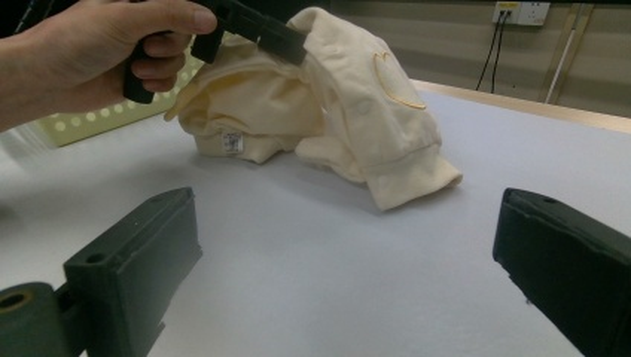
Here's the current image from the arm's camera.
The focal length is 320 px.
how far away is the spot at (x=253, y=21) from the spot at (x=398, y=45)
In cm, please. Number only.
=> 143.2
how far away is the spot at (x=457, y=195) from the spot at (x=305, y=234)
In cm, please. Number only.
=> 12.3
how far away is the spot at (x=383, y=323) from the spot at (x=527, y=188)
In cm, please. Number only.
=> 17.3
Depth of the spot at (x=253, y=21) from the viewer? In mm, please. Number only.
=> 238
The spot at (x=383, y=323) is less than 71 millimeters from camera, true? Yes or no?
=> no
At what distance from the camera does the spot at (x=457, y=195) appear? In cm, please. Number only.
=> 25.1
